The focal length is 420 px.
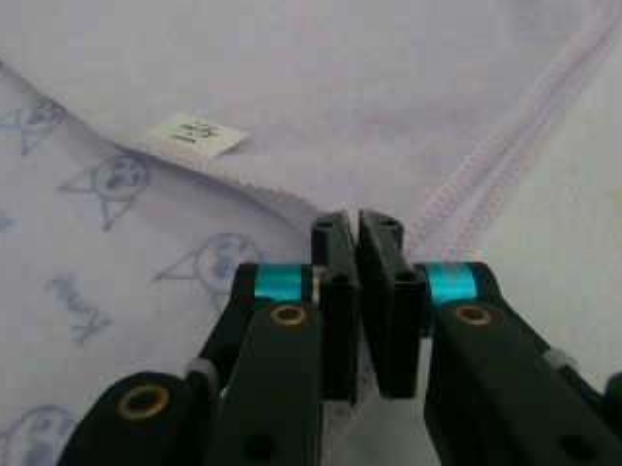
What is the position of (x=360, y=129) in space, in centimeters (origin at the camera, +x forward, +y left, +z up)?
(13.8, -1.6, 3.4)

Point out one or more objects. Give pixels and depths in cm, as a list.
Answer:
- small white label (193,134): 14.0 cm

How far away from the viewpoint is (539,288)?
10.9 centimetres

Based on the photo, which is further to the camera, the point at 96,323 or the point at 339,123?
the point at 339,123

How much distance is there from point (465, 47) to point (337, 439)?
14.7cm

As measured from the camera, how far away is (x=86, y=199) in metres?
0.129

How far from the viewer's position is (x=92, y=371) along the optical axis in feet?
0.303

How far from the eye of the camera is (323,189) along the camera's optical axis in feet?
0.392

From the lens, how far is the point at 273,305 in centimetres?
7.0

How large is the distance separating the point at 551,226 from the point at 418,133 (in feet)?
0.163

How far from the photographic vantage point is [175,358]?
0.095 metres

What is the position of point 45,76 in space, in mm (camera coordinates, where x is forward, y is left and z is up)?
(177, 112, 66)

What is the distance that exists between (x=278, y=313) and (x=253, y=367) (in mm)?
13

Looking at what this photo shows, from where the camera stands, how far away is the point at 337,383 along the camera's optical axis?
7.9cm

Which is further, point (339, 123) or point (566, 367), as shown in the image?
point (339, 123)

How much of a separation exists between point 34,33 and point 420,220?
0.201m

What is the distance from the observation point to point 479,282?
7.8 cm

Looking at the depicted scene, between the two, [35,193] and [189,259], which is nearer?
[189,259]
